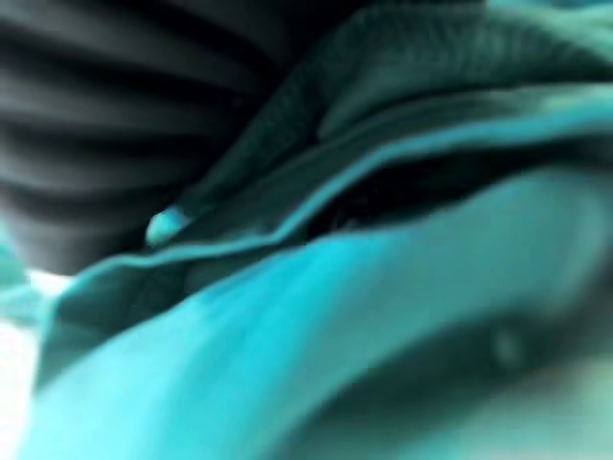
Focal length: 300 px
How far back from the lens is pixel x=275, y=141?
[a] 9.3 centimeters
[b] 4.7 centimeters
[a] 9.3 centimeters
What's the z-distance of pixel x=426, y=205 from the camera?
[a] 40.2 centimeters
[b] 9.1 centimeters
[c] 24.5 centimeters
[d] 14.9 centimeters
[b] 9.1 centimeters
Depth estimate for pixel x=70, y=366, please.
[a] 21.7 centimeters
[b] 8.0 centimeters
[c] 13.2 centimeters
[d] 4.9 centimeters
[b] 8.0 centimeters
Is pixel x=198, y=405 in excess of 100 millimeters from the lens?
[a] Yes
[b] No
[b] No
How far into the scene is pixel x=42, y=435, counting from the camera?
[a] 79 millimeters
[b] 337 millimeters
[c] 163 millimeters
[a] 79 millimeters
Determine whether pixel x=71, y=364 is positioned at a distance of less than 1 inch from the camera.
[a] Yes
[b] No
[b] No
